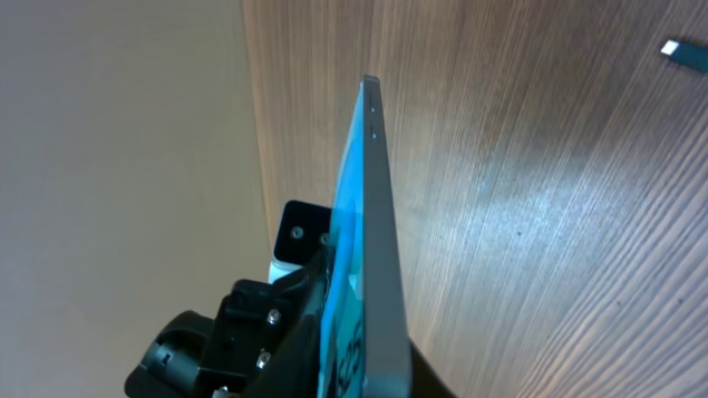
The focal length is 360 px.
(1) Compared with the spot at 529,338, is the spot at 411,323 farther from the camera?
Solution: Yes
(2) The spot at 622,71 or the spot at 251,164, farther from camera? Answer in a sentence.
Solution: I'd go with the spot at 251,164.
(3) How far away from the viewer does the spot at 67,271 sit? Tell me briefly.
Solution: 46.8 centimeters from the camera.
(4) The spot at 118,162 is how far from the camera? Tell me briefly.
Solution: 46.5 centimeters, roughly.
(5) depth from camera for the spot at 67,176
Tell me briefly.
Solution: 42.6 centimeters from the camera.
